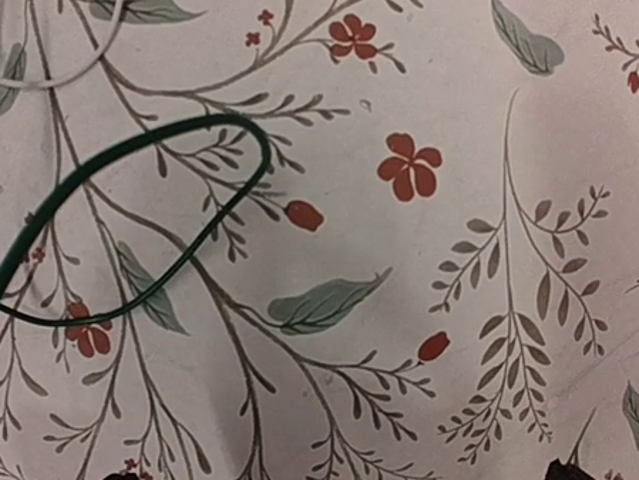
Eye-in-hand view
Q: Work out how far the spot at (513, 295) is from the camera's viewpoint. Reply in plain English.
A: Approximately 125mm.
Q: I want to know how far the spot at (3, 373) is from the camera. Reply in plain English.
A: Roughly 121mm from the viewpoint.
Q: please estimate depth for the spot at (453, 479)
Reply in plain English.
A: Approximately 132mm.
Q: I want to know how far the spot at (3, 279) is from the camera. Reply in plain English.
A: It's about 118mm away.
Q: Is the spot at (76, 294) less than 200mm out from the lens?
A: Yep.
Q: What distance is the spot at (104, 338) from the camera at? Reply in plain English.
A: It's 121mm away.
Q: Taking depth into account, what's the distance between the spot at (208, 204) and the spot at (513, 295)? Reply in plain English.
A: Approximately 84mm.
